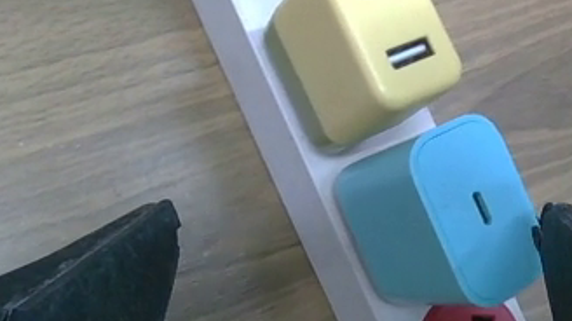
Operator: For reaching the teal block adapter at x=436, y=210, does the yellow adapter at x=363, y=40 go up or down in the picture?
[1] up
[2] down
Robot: [2] down
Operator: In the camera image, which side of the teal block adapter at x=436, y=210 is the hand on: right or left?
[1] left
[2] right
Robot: [1] left
